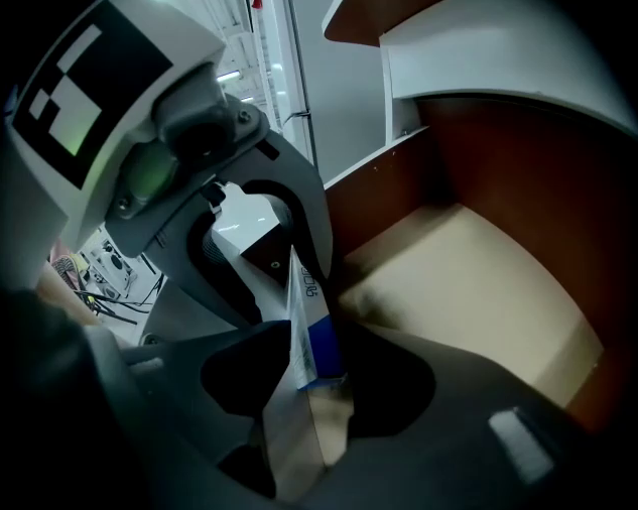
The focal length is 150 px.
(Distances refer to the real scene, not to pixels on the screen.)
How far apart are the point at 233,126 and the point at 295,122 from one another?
0.446m

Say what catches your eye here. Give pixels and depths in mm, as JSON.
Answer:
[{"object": "box", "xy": [316, 335], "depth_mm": 92}]

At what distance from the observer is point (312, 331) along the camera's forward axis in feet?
0.308

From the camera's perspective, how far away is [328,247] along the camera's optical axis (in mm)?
125

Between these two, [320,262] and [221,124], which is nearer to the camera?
[221,124]

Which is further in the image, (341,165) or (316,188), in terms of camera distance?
(341,165)

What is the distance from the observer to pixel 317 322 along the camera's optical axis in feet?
0.328

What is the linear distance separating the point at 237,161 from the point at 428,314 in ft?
0.659

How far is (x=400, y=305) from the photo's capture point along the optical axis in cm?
14.2

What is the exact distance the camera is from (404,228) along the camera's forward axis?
191 millimetres

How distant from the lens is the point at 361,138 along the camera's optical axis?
14.15 inches

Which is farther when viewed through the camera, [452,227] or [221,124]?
[452,227]

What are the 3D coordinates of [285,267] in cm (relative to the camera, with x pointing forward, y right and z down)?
(21.3, -4.7, 1.8)

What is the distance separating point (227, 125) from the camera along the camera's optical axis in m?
0.062

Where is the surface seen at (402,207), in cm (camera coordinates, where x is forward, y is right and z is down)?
(18.8, 11.5, -6.5)

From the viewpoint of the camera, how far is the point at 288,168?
0.098m

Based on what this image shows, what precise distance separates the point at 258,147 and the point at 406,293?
18.7 centimetres

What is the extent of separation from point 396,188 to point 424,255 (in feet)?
0.288
